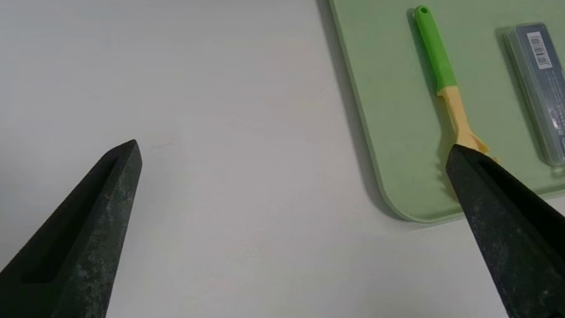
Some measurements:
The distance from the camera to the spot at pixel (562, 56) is 384 millimeters.
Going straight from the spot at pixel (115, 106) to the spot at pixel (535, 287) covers 275 millimeters.
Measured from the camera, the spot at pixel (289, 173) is 305 millimeters away.
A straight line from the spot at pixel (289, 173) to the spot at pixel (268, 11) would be 135 millimeters long.
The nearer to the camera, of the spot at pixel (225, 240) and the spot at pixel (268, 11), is the spot at pixel (225, 240).
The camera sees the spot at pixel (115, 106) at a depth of 291 millimeters.
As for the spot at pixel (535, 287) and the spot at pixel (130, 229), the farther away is the spot at pixel (130, 229).
